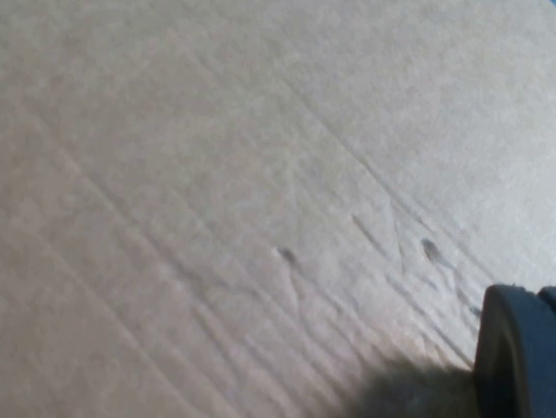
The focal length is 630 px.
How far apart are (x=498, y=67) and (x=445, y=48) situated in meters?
0.027

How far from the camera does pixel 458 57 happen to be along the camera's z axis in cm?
26.0

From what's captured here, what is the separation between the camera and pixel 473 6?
293mm

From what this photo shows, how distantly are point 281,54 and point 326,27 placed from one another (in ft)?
0.101

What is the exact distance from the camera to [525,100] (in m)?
0.261

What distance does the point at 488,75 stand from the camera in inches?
10.28

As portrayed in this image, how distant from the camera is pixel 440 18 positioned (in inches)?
10.78

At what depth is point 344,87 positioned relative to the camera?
0.704ft

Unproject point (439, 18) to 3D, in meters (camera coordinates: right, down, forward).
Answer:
(0.070, -0.083, 0.273)

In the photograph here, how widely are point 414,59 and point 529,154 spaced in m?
0.056

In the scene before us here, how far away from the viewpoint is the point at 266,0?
0.226m

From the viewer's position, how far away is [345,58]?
22.6 centimetres

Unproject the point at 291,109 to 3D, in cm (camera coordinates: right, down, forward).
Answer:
(0.4, -3.1, 19.7)

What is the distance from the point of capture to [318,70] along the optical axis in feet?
0.705

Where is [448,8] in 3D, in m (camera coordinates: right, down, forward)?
(0.076, -0.090, 0.283)
